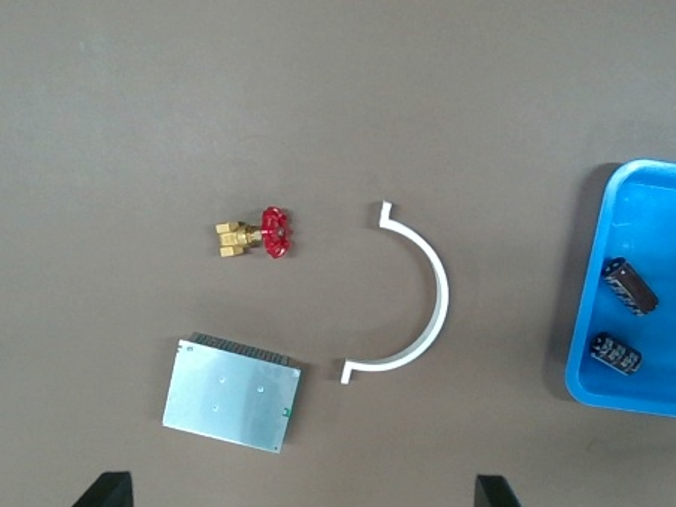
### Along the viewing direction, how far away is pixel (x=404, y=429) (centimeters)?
around 65cm

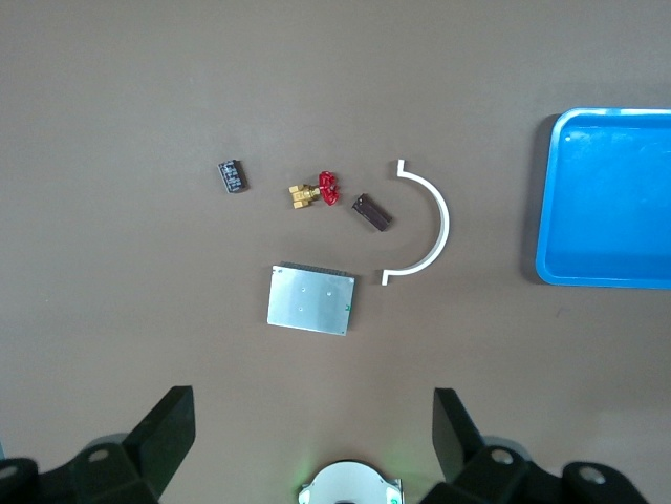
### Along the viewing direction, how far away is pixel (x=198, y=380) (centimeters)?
around 73cm

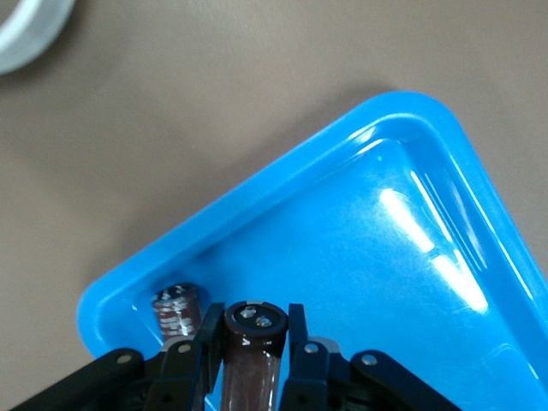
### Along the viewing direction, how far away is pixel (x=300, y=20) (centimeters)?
around 19cm

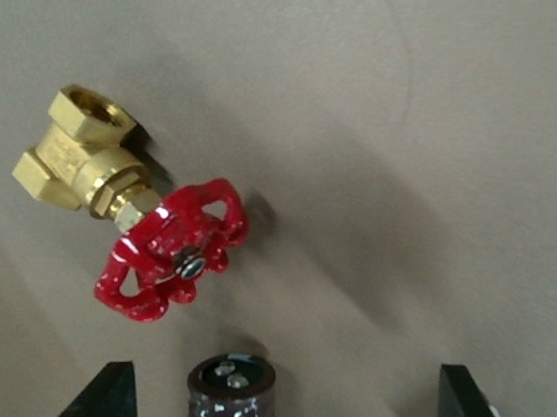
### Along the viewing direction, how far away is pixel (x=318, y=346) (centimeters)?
around 19cm

